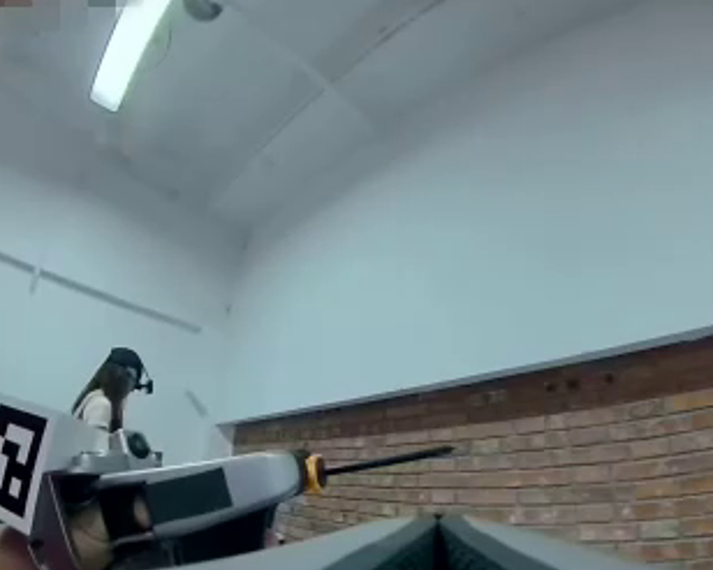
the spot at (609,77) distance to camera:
46.0 inches
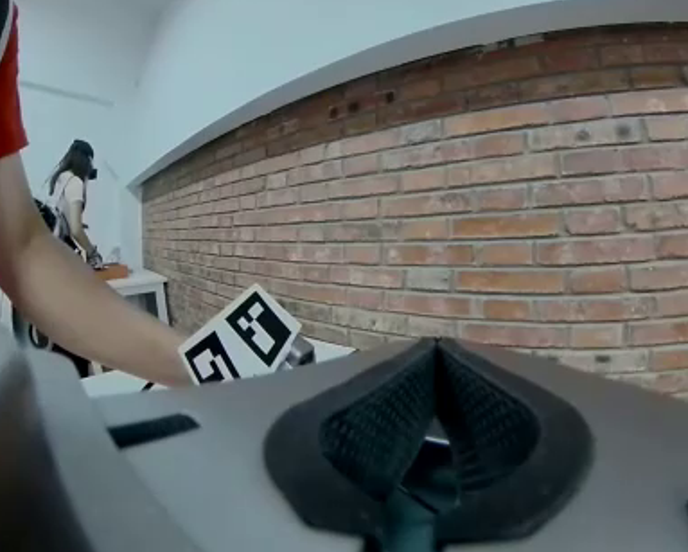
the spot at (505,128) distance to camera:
17.1 inches
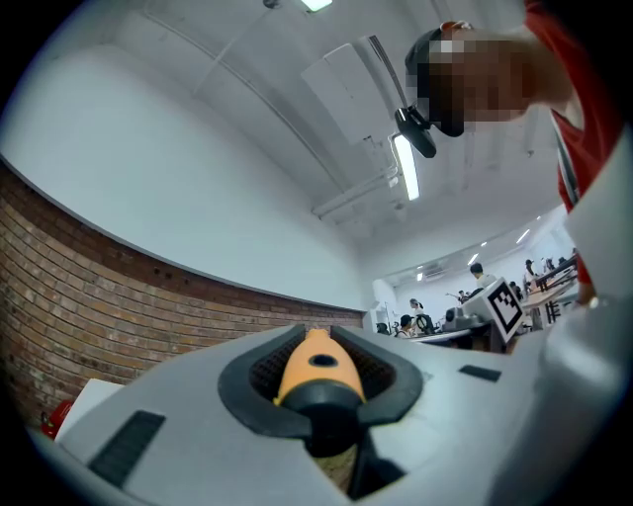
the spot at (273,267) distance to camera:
50.4 inches
